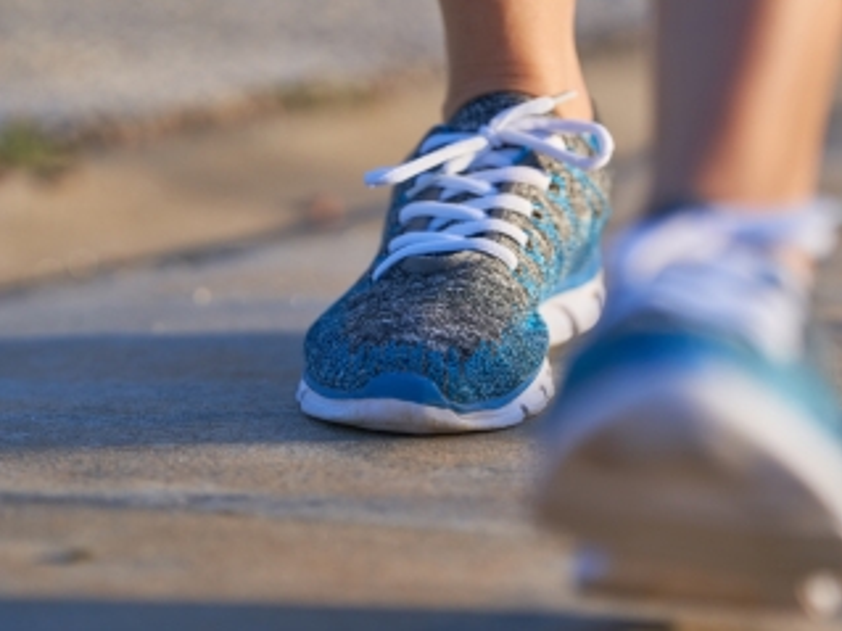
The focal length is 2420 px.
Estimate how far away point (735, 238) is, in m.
0.86
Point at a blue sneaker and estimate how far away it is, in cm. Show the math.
Location: (713, 426)
Opposite edges: (687, 209), (729, 595)
Apparent span = sqrt((729 - 687)**2 + (595 - 209)**2) = 388 px
Real span ~ 13.0 cm
Distance = focal length * real span / apparent span = 2420 * 13.0 / 388 = 81.1 cm
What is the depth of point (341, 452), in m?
1.08
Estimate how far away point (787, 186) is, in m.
0.88
